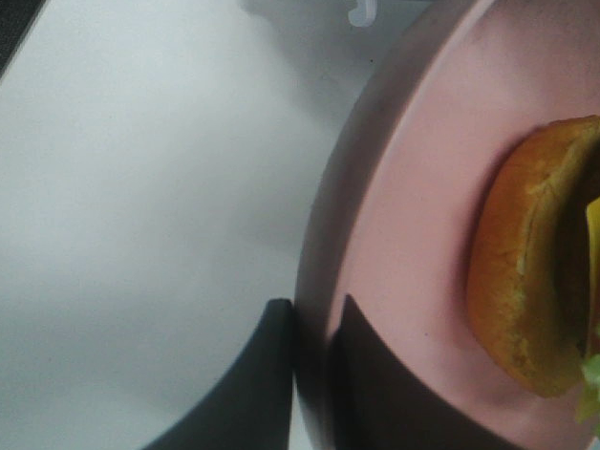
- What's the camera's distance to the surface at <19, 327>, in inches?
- 8.2 in
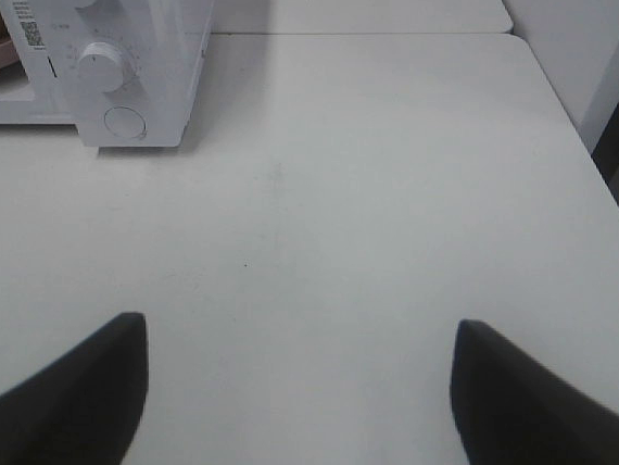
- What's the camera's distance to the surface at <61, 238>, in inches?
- 17.8 in
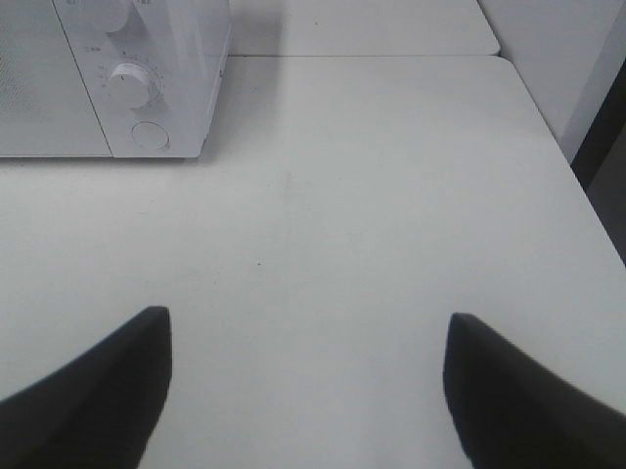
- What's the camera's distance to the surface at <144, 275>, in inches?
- 16.7 in
